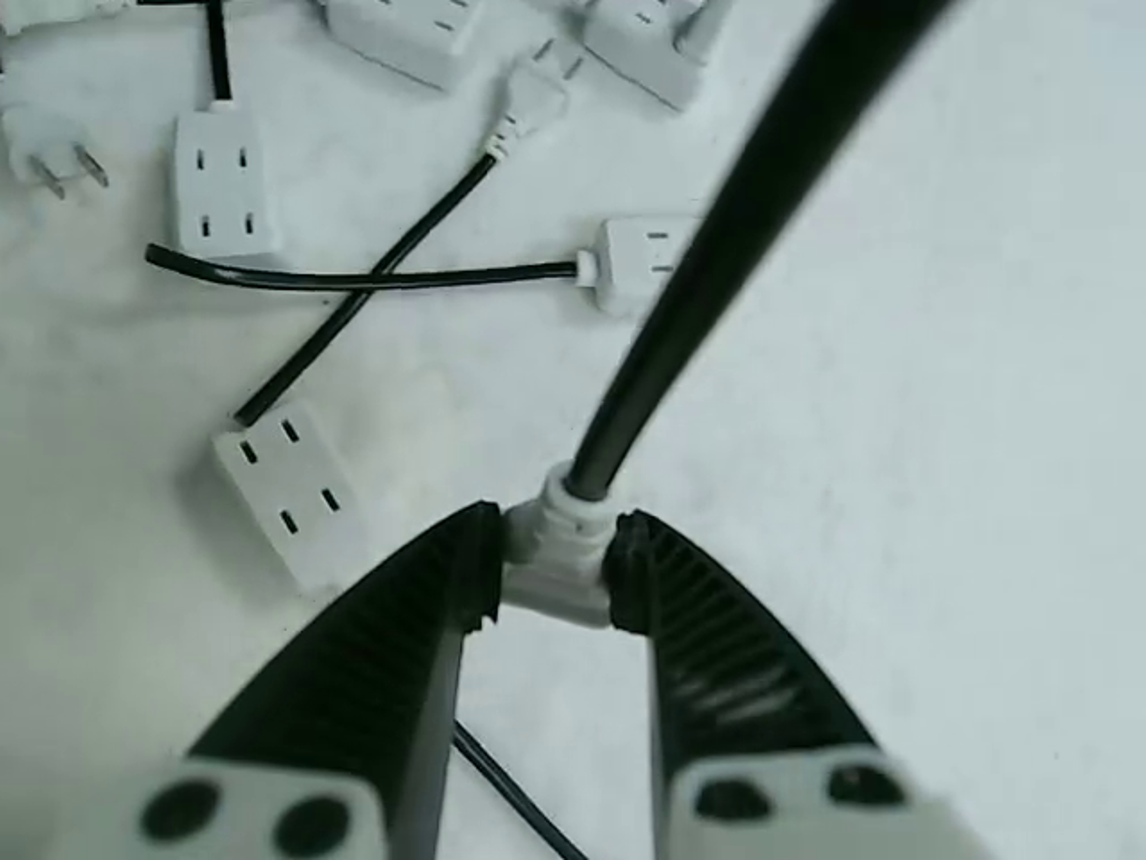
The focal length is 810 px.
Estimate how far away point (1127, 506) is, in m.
0.287
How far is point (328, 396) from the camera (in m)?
0.248
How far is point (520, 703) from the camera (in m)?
0.231
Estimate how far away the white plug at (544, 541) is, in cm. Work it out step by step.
Real size: about 1.6 cm
Edge pixels: (507, 538), (607, 546)
Apparent size = sqrt((607 - 507)^2 + (546 - 538)^2) = 100 px
Distance from the camera = focal length * real size / apparent size = 810 * 1.6 / 100 = 13.0 cm
